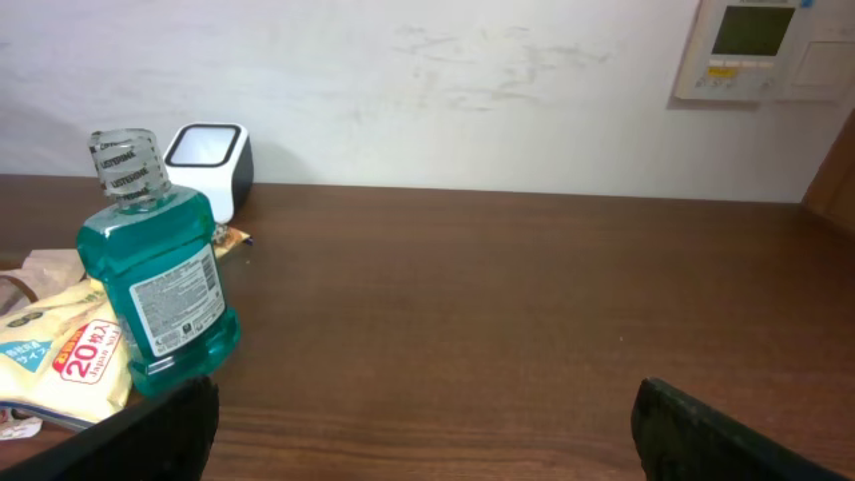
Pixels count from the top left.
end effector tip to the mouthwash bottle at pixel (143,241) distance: 22.3 cm.
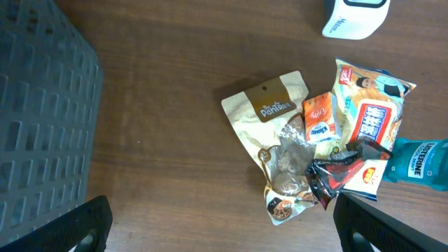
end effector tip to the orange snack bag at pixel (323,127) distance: 30.0 cm.
